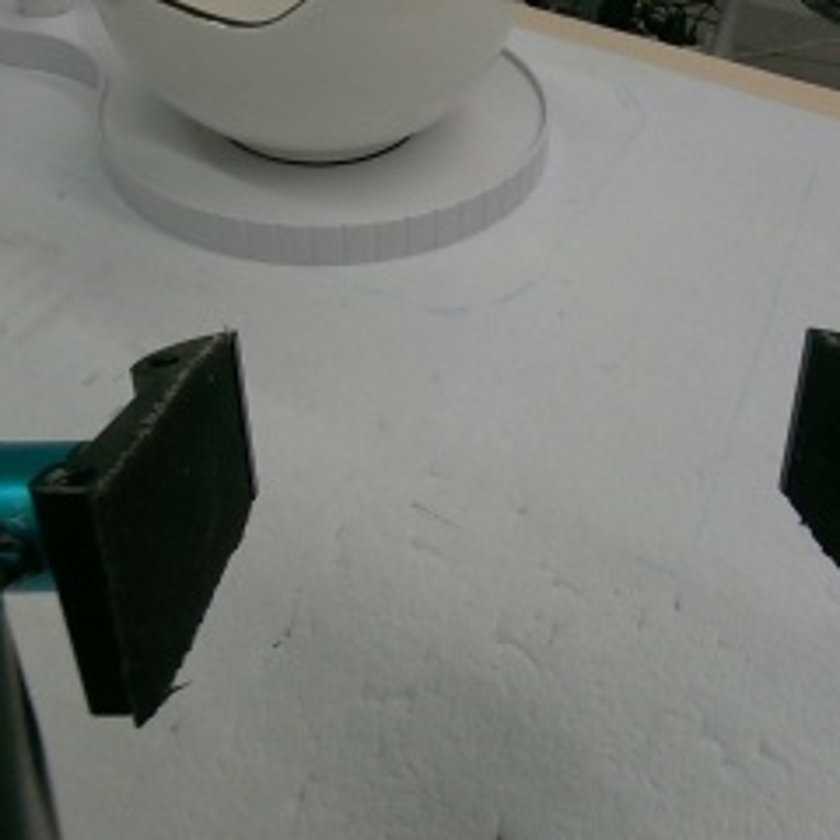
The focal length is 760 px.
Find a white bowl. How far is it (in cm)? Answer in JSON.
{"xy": [306, 68], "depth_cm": 20.6}
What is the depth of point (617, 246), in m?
0.259
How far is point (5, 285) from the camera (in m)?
0.228
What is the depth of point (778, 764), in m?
0.151
